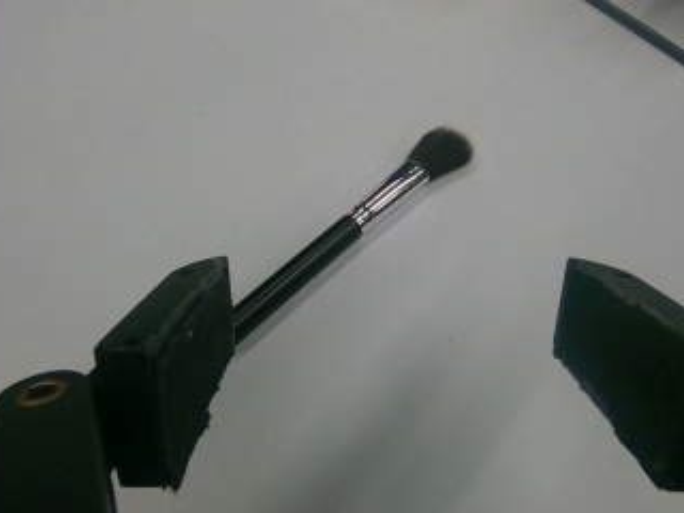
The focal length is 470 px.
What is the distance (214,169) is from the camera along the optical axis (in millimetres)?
233

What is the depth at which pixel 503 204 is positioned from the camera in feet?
0.734

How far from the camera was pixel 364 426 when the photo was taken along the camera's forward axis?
6.60 inches

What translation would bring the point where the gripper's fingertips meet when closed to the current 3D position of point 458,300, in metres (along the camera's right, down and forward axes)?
(0.037, 0.011, 0.082)

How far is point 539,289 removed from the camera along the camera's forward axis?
198 millimetres

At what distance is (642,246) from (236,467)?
19.9 cm

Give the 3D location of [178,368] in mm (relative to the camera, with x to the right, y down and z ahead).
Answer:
(-26, 18, 73)

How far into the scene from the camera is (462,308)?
194mm

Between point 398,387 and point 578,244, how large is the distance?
0.110 meters

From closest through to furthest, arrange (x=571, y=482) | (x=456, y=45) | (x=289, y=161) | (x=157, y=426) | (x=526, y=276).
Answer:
(x=157, y=426), (x=571, y=482), (x=526, y=276), (x=289, y=161), (x=456, y=45)

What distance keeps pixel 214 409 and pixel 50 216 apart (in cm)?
12.4

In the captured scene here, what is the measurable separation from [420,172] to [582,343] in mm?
155

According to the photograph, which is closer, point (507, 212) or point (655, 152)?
point (507, 212)

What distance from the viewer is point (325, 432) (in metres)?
0.166

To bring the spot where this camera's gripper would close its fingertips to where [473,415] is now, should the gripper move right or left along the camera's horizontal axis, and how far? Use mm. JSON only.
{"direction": "right", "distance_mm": 36}

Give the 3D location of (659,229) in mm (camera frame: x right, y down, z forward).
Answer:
(152, -13, 216)

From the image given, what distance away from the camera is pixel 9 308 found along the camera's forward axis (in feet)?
0.626

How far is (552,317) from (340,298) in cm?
8.9

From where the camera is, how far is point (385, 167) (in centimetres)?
23.5

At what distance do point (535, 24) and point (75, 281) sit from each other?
0.312 metres

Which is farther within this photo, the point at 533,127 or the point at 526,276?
the point at 533,127

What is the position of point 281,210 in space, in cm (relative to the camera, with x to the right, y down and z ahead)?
(-2.8, -2.2, 22.0)

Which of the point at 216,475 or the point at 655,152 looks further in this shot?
the point at 655,152

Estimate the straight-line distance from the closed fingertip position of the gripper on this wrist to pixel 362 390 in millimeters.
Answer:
75

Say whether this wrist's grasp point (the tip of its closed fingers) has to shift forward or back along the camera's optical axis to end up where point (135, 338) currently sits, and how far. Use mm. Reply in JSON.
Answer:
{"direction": "back", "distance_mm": 44}

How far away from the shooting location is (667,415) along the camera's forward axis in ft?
0.224

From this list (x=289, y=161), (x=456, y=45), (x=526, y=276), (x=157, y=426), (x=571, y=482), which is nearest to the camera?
(x=157, y=426)
